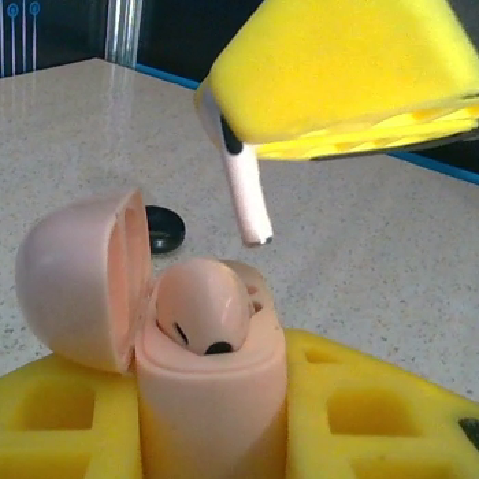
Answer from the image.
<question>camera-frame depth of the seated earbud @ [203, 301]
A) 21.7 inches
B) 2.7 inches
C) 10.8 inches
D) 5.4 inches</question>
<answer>B</answer>
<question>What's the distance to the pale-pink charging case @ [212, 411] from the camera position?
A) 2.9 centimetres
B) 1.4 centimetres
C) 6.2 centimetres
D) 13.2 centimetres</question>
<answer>C</answer>
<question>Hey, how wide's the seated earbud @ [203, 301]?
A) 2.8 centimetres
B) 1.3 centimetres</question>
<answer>B</answer>
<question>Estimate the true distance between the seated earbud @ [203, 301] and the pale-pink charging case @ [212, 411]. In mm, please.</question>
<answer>13 millimetres</answer>
